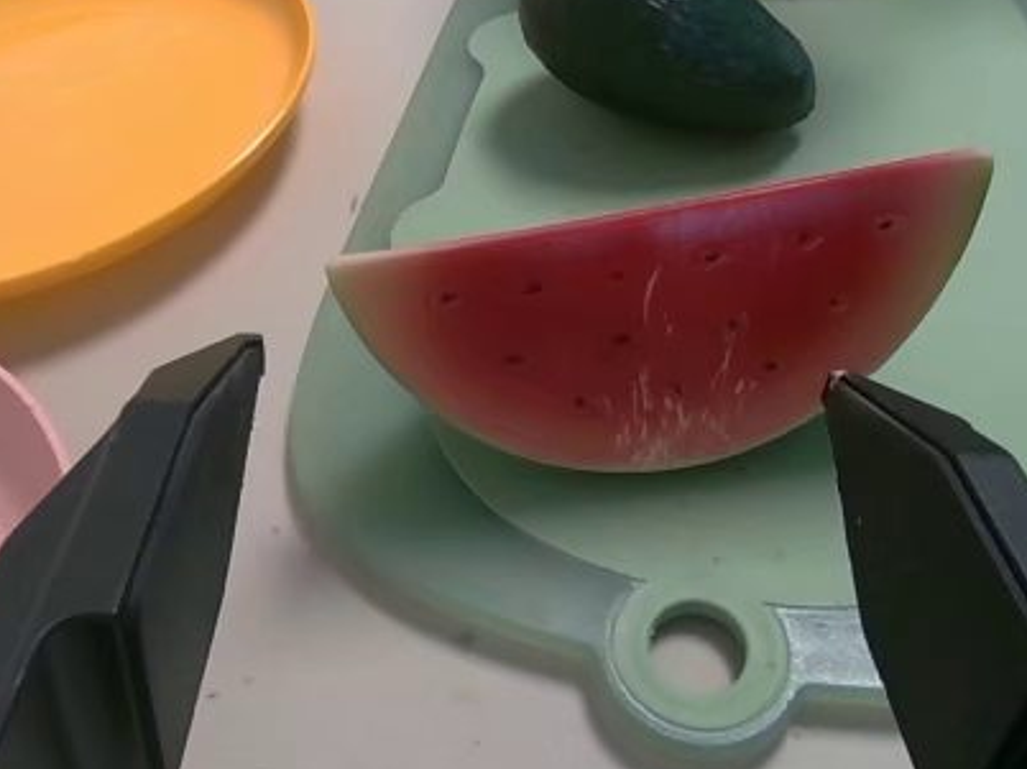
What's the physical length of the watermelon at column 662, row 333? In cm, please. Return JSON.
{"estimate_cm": 9.9}

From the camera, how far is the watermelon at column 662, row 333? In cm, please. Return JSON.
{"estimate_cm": 18.1}

